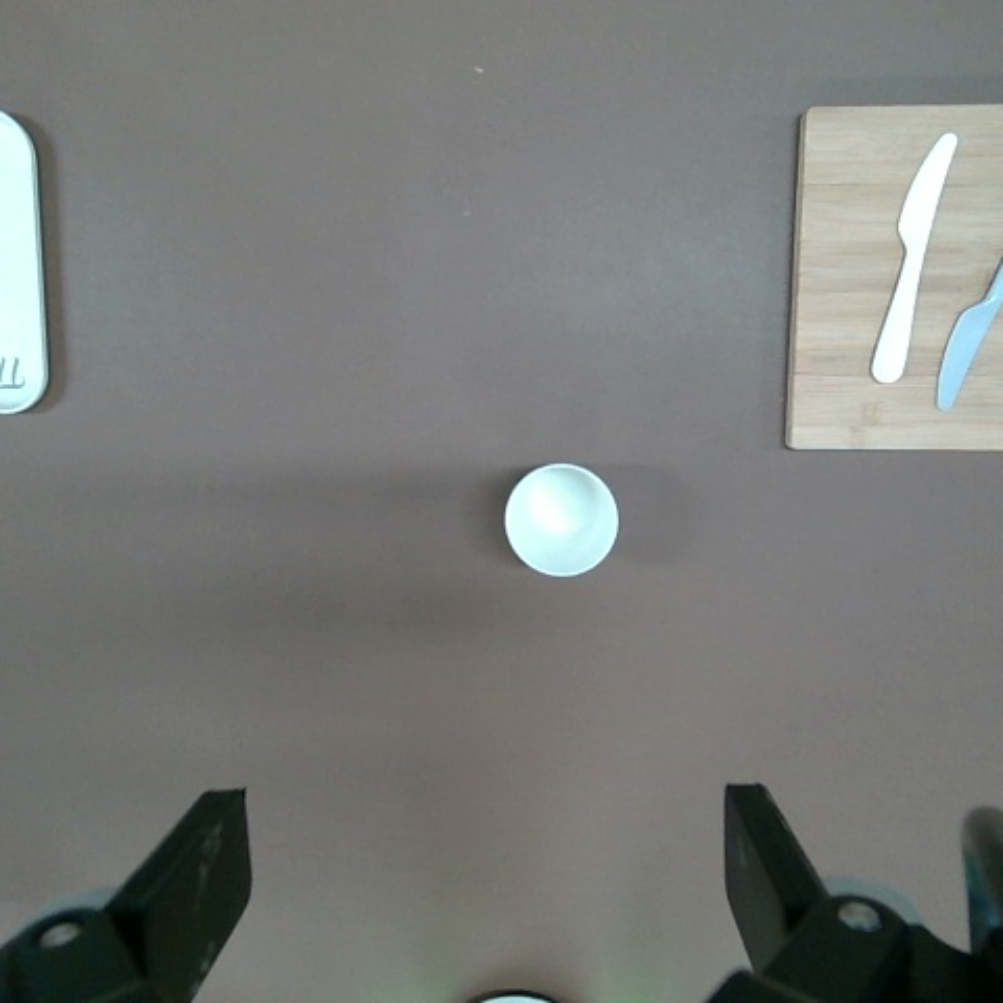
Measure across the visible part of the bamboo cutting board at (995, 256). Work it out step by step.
True span ≈ 23.7 cm
Endpoints: (995, 107), (995, 448)
Span in pixels = 448 − 107 = 341 px
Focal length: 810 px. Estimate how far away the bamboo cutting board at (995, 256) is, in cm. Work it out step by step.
Distance = focal length × true span / span in pixels = 810 × 23.7 / 341 = 56.3 cm
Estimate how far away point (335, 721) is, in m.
0.662
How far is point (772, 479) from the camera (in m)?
0.613
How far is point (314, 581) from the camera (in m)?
0.641
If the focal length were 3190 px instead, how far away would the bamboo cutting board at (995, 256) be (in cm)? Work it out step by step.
Distance = focal length × true span / span in pixels = 3190 × 23.7 / 341 = 221.7 cm
